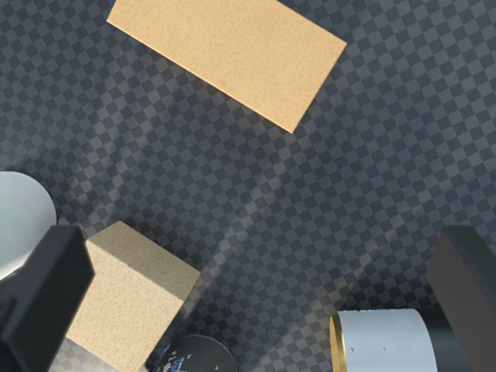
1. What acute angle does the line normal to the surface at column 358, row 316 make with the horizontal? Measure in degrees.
0°
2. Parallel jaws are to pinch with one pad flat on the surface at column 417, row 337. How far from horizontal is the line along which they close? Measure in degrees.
34°
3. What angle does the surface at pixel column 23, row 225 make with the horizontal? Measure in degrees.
86°
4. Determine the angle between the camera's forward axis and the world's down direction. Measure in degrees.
11°
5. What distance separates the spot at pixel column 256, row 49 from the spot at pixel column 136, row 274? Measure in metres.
0.184 metres
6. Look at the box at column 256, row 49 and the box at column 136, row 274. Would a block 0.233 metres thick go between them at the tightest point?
No
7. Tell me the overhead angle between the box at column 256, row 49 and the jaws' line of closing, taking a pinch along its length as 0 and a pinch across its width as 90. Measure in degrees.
31°
